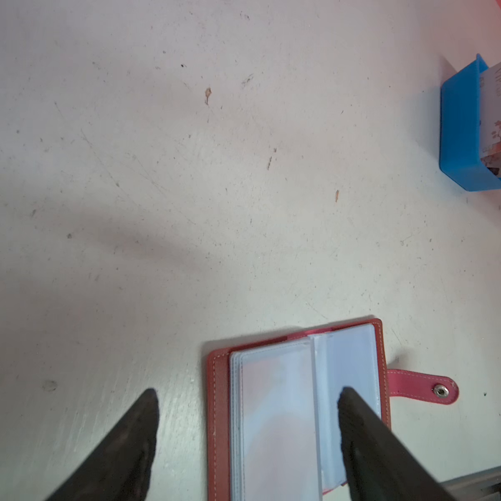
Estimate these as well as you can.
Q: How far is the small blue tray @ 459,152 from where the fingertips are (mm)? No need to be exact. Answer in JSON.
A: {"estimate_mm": 349}
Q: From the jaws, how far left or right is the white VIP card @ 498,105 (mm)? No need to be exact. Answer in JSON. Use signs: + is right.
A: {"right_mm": 268}
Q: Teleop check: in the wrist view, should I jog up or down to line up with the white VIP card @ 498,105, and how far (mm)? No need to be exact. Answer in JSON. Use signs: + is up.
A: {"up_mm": 80}
